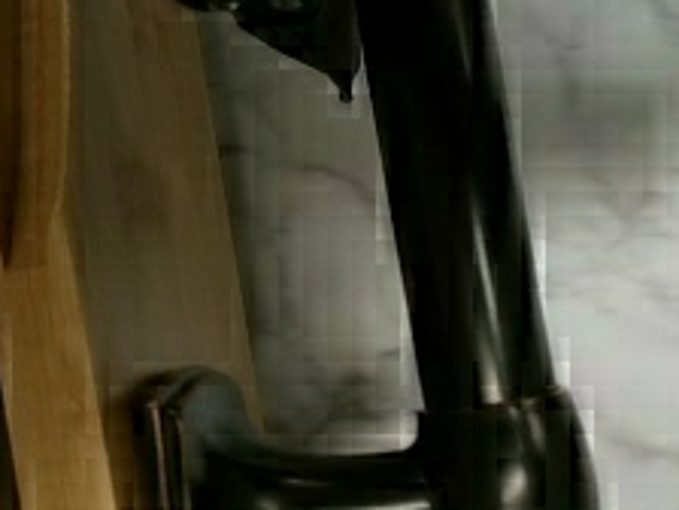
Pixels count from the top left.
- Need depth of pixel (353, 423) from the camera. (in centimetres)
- roughly 23.5 cm
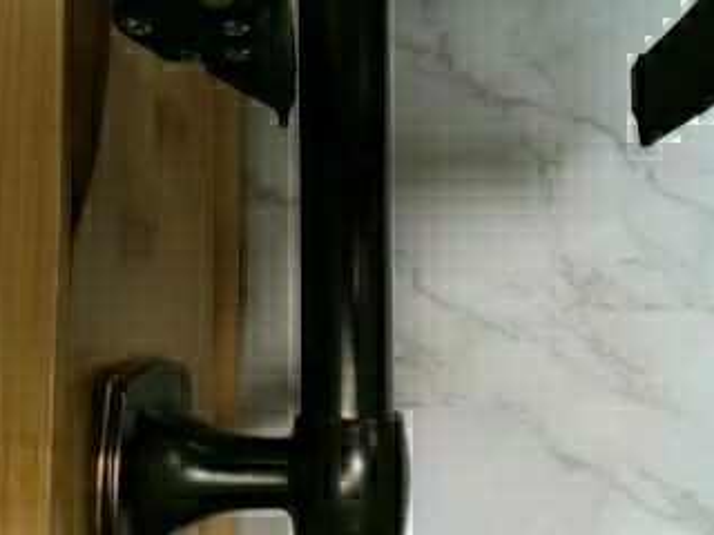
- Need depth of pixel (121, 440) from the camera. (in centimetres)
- roughly 13.9 cm
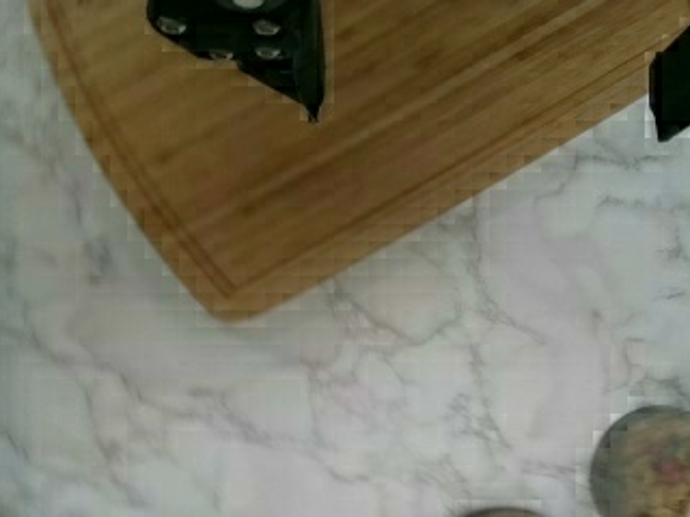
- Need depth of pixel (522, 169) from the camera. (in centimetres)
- roughly 45.5 cm
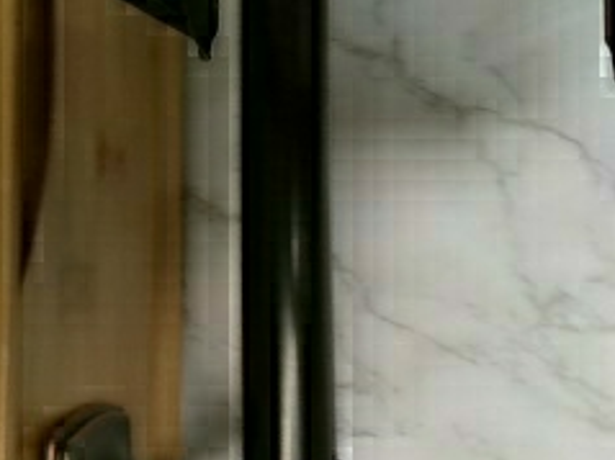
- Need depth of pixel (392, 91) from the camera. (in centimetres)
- roughly 27.0 cm
